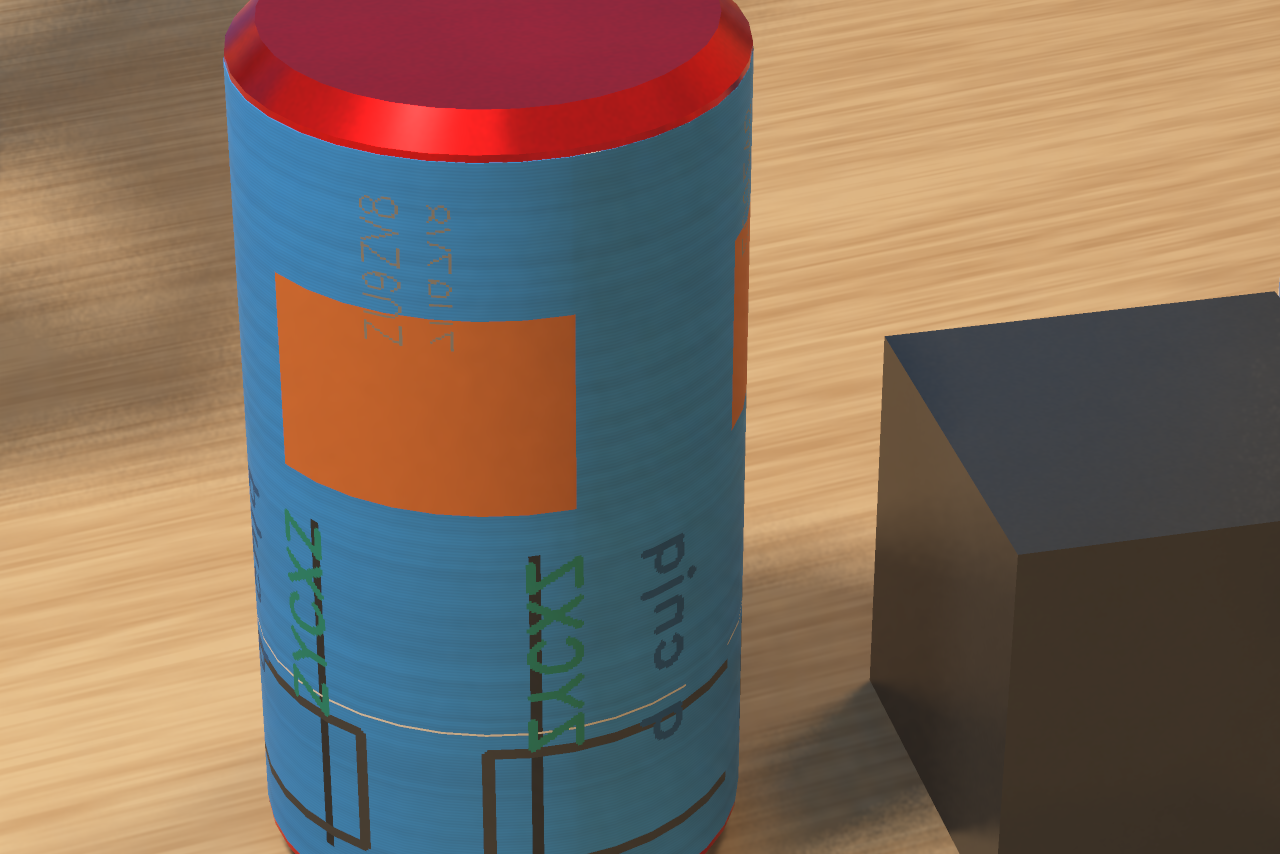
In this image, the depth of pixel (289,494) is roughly 46.0 centimetres.
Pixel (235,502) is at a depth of 58.0 centimetres.
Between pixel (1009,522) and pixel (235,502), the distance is 16.1 centimetres.
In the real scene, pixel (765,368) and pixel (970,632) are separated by 14.2 centimetres, point to point.
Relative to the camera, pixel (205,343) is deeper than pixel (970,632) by 14.2 centimetres.
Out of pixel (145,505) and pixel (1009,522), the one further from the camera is pixel (145,505).
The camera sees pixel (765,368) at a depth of 61.8 centimetres.
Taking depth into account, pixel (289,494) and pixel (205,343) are 16.9 centimetres apart.
